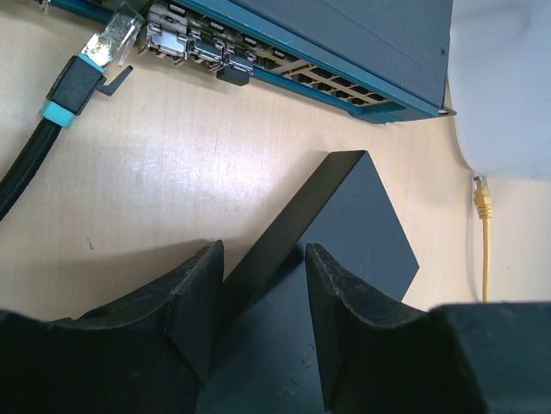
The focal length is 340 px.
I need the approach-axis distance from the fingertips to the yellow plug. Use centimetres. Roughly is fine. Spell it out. thirteen centimetres
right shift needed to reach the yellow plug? yes
